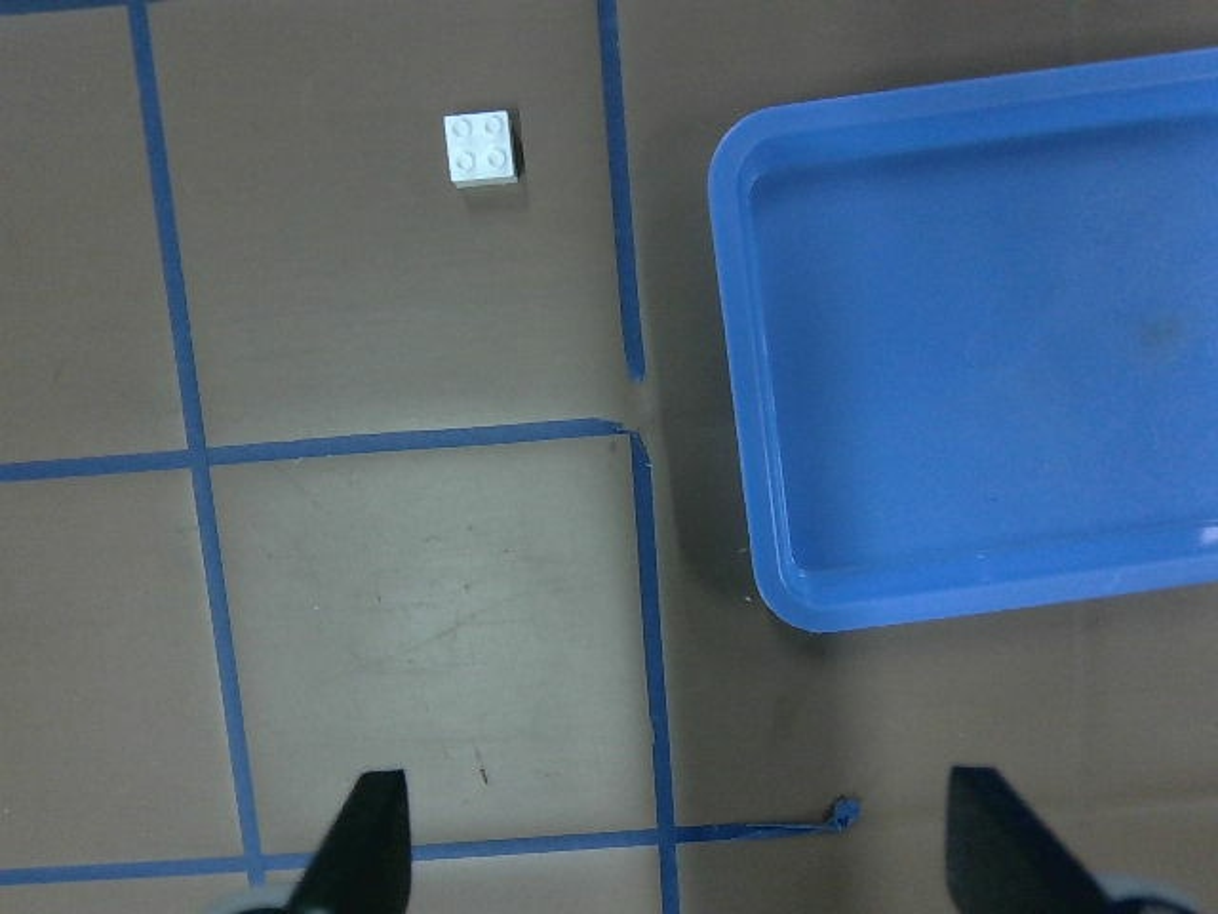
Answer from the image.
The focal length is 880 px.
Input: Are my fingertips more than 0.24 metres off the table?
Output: Yes.
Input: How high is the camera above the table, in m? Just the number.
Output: 0.480
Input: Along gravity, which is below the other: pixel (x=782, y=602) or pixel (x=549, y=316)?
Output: pixel (x=549, y=316)
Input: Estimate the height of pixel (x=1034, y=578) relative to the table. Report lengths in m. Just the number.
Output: 0.029
